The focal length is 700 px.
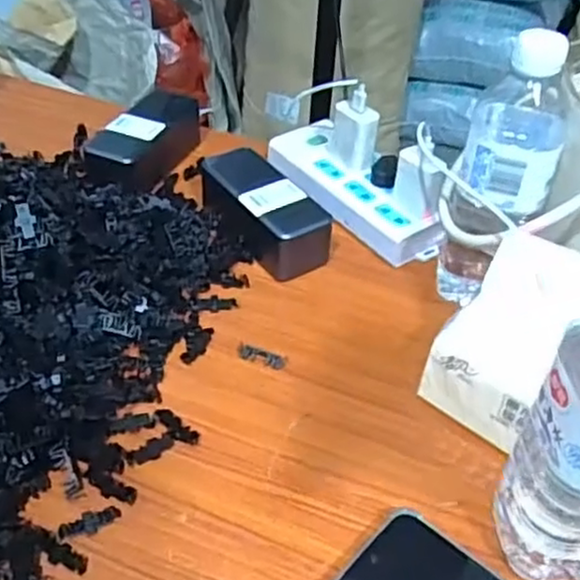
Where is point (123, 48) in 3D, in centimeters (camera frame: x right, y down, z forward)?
(-25.4, -36.8, 105.9)

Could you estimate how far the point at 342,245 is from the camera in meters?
0.609

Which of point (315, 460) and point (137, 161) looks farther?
point (137, 161)

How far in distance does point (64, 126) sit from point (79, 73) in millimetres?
406

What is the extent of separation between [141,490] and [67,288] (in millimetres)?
156

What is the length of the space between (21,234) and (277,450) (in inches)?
9.29

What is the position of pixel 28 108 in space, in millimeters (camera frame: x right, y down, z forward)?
(-290, -201, 768)

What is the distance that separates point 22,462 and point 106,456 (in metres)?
0.050

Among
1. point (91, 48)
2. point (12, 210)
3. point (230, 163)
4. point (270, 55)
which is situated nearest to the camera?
point (12, 210)

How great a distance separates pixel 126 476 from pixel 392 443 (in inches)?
6.85

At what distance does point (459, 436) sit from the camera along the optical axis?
47.7 cm

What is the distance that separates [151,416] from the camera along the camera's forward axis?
46.5 cm

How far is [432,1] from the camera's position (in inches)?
67.15

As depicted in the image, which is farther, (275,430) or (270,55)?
(270,55)

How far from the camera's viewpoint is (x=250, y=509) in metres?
0.427

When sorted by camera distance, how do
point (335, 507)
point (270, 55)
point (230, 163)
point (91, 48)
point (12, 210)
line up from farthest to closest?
1. point (270, 55)
2. point (91, 48)
3. point (230, 163)
4. point (12, 210)
5. point (335, 507)

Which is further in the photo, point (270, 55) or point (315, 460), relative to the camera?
point (270, 55)

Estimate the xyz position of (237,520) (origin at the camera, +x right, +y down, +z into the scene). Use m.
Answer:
(-0.031, 0.137, 0.421)

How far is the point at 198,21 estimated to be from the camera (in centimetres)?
167.3

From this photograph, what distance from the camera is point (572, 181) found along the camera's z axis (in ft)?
1.603

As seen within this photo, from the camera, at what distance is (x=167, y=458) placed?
44.8cm

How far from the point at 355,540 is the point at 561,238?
25.2 cm

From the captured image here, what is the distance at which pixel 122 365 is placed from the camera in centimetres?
48.8
